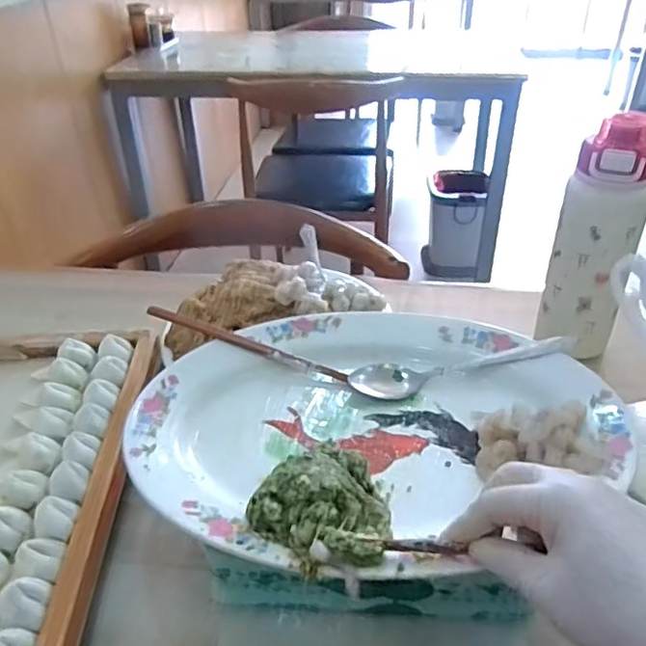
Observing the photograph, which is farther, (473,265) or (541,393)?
(473,265)

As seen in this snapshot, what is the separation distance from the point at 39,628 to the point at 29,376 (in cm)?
28.7

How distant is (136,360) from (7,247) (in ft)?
3.509

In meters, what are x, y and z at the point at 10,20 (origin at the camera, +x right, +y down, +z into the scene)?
(-0.726, -0.701, 1.377)

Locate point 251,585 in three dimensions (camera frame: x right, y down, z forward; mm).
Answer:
(-49, 180, 406)

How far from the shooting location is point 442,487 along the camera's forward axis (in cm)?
40.0

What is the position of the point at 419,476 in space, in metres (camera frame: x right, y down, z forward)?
(0.067, 0.106, 0.409)

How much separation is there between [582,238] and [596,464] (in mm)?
244

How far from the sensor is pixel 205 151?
107.34 inches

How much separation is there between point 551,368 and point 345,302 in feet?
0.756

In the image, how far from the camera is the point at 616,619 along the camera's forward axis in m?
0.251

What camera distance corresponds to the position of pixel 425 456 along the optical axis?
0.425m

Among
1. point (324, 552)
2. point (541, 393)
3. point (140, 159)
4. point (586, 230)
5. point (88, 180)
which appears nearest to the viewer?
point (324, 552)

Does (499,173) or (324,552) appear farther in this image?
(499,173)

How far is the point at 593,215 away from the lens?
1.727 ft

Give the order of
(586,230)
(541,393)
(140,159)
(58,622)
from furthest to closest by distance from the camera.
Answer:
(140,159) > (586,230) > (541,393) > (58,622)

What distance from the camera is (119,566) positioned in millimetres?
460

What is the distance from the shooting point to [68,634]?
0.383 meters

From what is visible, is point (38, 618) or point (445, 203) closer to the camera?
point (38, 618)

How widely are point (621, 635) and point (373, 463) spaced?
0.197 meters

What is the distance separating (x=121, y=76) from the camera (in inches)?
69.21

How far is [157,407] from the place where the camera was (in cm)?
44.8

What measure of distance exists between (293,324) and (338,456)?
15.6 cm
